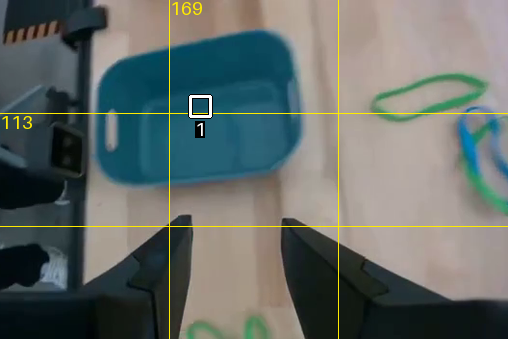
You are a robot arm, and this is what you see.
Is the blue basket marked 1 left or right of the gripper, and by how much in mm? 19 mm left to line up with the blue basket marked 1.
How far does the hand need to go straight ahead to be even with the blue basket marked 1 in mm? Still 195 mm.
